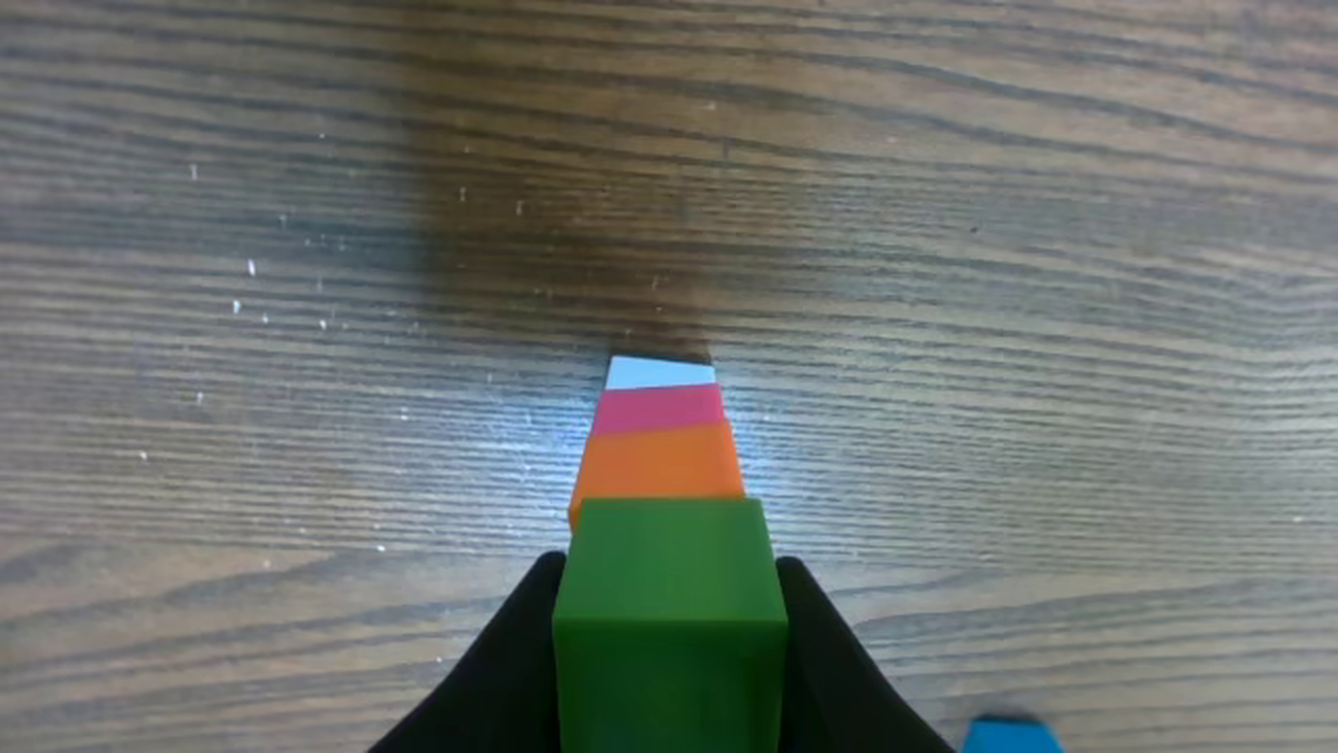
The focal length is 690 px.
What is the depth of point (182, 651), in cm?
20.0
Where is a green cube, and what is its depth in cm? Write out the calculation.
Location: (672, 626)
Edges: (555, 625), (787, 625)
Apparent size = 787 − 555 = 232 px
Physical size ≈ 2.4 cm
Distance from the camera = focal length × physical size / apparent size = 690 × 2.4 / 232 = 7.1 cm
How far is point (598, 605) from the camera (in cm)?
7.2
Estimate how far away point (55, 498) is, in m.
0.182
